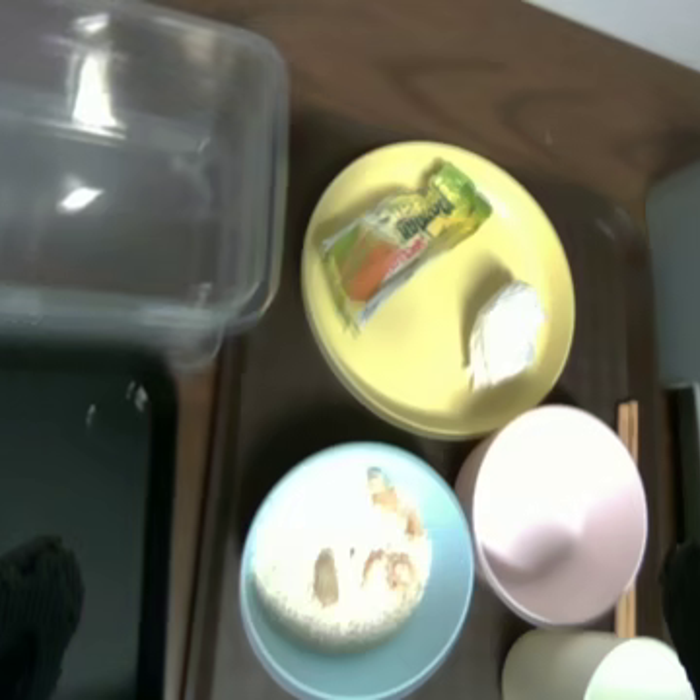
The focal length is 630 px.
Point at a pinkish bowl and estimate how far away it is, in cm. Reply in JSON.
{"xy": [549, 483], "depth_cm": 39.5}
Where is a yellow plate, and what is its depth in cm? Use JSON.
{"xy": [397, 362], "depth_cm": 38.0}
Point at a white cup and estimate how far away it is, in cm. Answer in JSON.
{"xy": [566, 664], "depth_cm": 32.3}
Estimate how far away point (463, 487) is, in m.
0.357
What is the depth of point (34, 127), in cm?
33.0
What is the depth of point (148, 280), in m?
0.336
